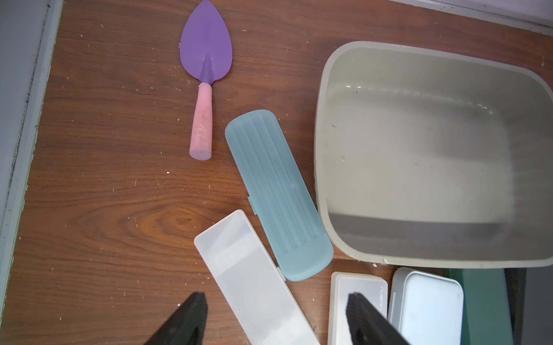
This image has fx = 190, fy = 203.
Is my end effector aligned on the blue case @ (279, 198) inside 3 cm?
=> no
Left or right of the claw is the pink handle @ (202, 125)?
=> The side of the gripper that the pink handle @ (202, 125) is on is the left.
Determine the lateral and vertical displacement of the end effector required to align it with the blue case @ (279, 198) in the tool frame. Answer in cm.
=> The in-plane displacement from the gripper axis to the blue case @ (279, 198) amounts to 0.4 cm right and 5.0 cm down.
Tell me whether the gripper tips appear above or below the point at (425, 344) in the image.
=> In the image, the gripper tips are above the point at (425, 344).
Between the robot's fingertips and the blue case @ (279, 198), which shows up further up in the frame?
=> In the frame, the blue case @ (279, 198) appears further up.
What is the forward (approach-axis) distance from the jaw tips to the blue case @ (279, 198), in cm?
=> Moving straight along its axis, the tool tip reaches the level of the blue case @ (279, 198) after 16.5 cm.
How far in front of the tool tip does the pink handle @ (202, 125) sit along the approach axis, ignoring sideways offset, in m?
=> The forward offset of the pink handle @ (202, 125) from the gripper's fingertips along the gripper's pointing direction is 0.191 m.
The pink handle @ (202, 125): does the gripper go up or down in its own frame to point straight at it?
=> In the gripper's own frame, the vertical direction toward the pink handle @ (202, 125) is up.
